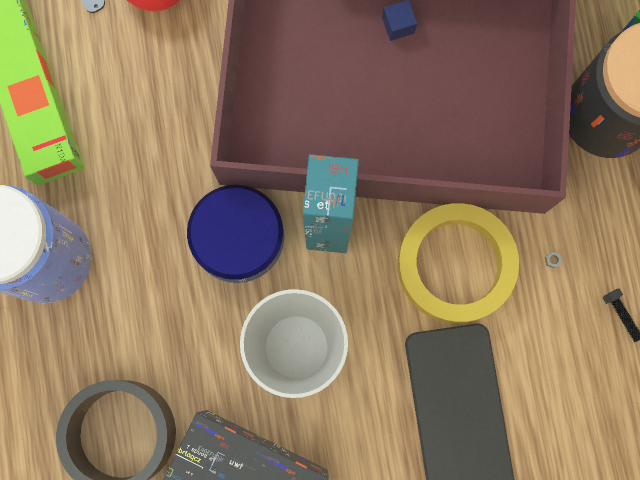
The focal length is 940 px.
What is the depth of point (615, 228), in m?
0.857
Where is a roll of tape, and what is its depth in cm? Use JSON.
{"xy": [77, 415], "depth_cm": 80.4}
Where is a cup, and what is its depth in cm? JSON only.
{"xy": [293, 343], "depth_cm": 83.8}
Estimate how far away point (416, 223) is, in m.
0.834
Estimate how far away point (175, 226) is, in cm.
85.8
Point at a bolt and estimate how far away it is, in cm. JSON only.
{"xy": [622, 313], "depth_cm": 83.5}
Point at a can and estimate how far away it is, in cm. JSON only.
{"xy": [235, 233], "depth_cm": 82.2}
